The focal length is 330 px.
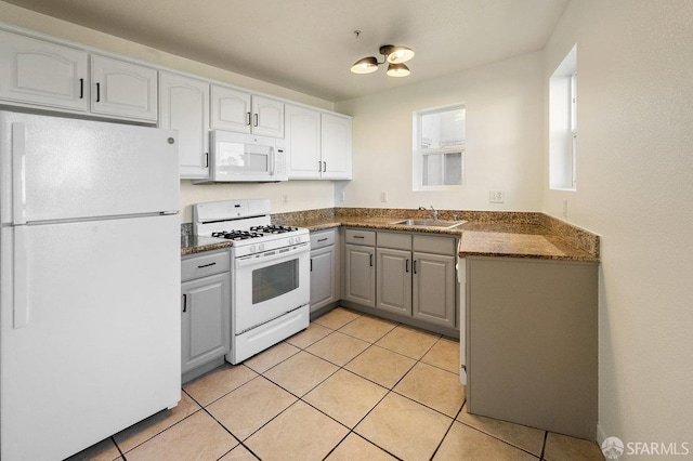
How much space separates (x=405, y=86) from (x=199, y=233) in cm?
254

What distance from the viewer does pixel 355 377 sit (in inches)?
86.0

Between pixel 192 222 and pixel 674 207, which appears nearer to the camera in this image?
pixel 674 207

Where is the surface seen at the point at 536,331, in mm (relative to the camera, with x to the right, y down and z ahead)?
(974, 519, 1682)

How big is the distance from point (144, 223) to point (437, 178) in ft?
9.22

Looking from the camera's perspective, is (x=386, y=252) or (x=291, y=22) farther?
(x=386, y=252)

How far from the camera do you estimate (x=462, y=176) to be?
3.26 metres

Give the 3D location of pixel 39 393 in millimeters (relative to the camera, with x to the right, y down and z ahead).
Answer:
(-1310, 695, 1400)

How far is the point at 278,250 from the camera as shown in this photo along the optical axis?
8.61 ft

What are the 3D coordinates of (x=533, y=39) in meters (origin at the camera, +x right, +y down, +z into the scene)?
(1.43, -1.47, 2.52)

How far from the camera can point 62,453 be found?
1.46m

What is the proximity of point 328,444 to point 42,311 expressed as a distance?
1414mm

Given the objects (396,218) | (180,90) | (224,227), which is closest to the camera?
(180,90)

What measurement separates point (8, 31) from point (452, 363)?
3.25 meters

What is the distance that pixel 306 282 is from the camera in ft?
9.62

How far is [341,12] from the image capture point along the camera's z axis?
207 cm

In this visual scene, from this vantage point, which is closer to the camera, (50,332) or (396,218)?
(50,332)

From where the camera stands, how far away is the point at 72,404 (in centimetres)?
148

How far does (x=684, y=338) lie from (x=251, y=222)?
9.51 feet

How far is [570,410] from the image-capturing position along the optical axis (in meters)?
1.63

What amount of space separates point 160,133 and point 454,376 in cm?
231

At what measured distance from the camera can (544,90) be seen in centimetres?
271

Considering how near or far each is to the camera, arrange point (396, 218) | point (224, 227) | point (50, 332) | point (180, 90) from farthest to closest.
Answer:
1. point (396, 218)
2. point (224, 227)
3. point (180, 90)
4. point (50, 332)
